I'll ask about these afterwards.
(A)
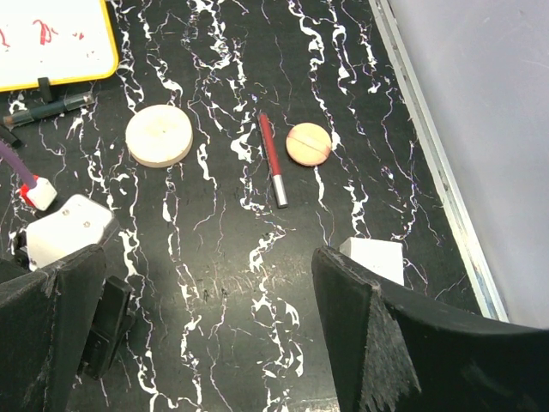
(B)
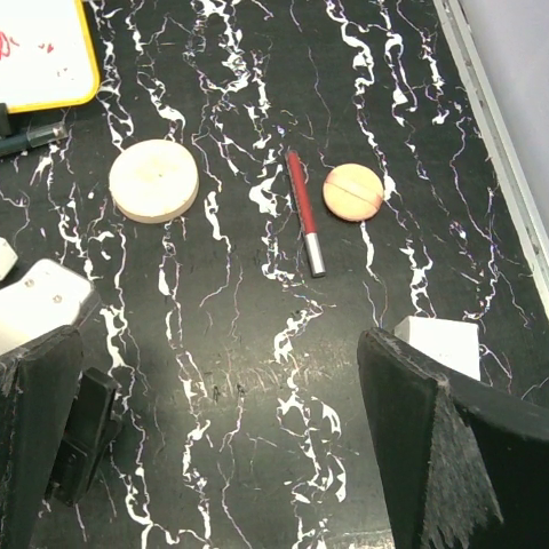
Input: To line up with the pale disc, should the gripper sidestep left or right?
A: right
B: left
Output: B
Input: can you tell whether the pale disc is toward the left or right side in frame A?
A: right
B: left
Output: B
